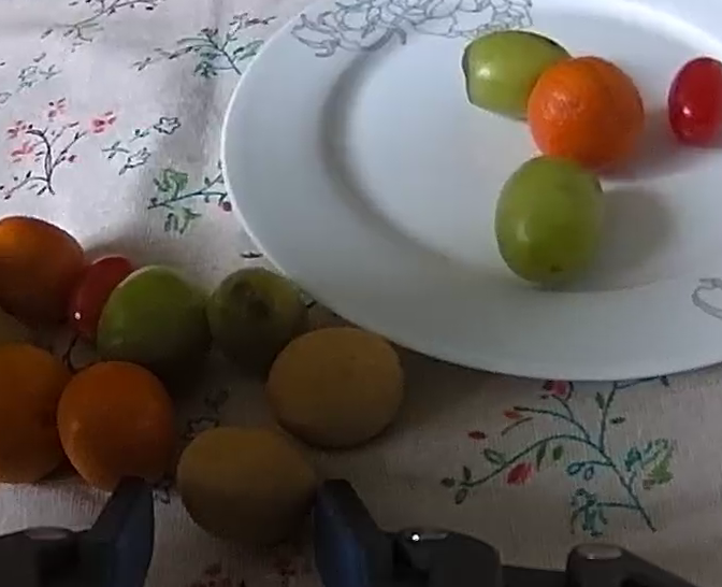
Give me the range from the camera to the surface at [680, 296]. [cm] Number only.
18.3
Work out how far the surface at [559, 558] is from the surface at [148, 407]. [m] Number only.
0.094
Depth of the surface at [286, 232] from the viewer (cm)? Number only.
21.1
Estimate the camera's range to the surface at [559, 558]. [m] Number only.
0.158
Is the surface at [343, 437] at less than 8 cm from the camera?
No.
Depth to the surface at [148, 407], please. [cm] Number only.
16.9
